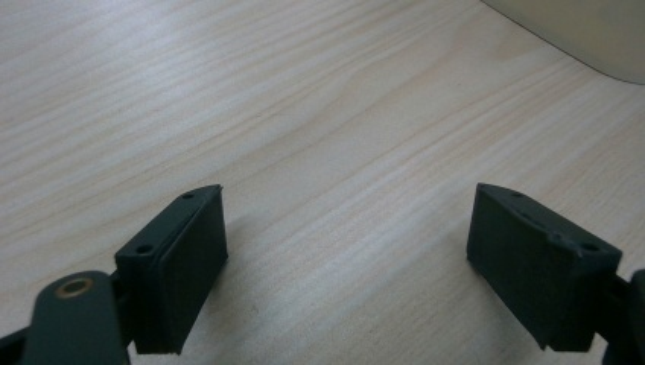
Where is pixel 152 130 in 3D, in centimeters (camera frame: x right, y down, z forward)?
(-8.7, -2.7, 17.0)

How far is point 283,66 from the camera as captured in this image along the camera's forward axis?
194 mm

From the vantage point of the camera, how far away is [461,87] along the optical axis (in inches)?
7.46

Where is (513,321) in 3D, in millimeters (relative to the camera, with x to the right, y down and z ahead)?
(74, 54, 125)

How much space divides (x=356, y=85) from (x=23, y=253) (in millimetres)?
176

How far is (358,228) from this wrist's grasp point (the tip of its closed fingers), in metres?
0.037

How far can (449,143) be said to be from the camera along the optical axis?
0.557 ft

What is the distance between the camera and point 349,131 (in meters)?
0.172

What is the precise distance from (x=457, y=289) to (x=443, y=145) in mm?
73

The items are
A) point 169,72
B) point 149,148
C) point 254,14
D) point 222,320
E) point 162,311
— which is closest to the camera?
point 162,311

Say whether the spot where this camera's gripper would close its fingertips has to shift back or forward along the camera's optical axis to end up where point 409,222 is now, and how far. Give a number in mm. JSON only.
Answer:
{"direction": "forward", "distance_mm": 35}

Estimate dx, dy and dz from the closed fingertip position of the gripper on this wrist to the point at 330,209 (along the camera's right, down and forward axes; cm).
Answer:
(-0.6, 0.6, 3.8)

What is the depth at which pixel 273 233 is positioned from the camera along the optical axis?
5.67 inches

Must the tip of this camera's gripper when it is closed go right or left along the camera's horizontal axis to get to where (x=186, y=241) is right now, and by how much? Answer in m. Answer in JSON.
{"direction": "left", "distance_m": 0.042}

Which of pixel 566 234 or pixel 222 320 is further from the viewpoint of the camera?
pixel 222 320

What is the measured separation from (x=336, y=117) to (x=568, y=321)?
13.2 cm

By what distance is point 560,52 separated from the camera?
0.206m

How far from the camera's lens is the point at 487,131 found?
0.572 feet

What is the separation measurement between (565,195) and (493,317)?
74mm

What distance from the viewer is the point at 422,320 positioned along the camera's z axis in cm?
12.8

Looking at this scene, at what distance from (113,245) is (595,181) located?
224 millimetres

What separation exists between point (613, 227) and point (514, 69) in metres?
0.103

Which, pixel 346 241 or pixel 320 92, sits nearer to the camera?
pixel 346 241

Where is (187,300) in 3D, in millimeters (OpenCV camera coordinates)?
(-31, 28, 76)

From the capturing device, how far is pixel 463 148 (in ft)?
0.554

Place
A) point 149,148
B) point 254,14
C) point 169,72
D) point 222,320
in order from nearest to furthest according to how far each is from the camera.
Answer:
1. point 222,320
2. point 149,148
3. point 169,72
4. point 254,14

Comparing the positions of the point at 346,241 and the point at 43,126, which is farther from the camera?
the point at 43,126
